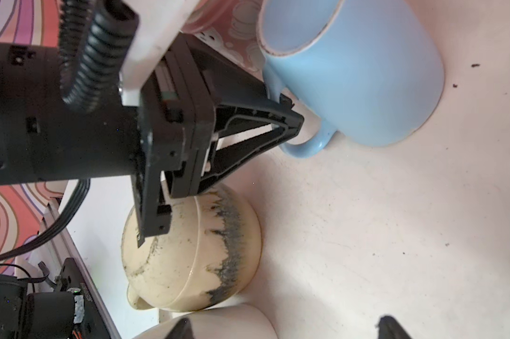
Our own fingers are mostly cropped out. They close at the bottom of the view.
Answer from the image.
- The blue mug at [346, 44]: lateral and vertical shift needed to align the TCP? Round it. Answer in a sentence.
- 3 centimeters right and 6 centimeters up should do it.
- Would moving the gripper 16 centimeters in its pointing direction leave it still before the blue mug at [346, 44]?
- no
